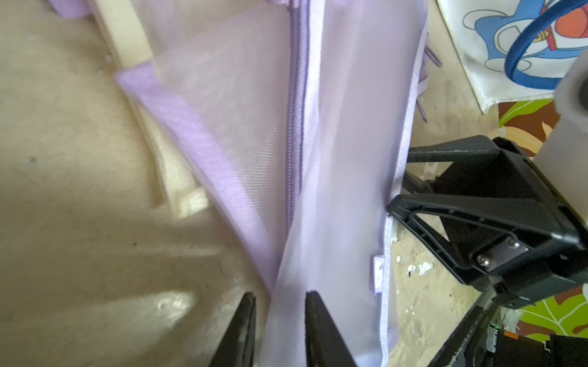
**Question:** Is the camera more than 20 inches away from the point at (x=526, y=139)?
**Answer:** yes

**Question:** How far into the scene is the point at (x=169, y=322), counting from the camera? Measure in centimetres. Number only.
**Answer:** 8.8

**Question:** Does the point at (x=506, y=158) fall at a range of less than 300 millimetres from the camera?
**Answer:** yes

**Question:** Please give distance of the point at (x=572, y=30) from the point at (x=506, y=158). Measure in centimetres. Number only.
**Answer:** 25.3

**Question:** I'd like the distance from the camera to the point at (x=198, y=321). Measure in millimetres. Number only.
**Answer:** 95

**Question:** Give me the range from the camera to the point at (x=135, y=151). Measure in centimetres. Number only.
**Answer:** 7.6

